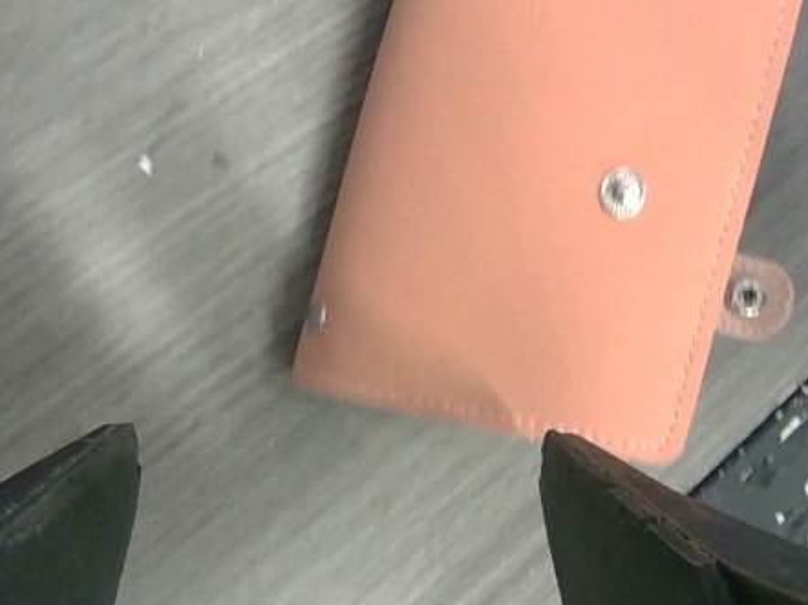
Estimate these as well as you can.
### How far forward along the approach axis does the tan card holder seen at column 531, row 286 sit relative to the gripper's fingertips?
31 millimetres

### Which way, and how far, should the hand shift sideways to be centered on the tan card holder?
right by 40 millimetres

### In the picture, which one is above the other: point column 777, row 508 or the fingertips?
the fingertips

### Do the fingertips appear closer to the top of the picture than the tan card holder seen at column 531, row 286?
no

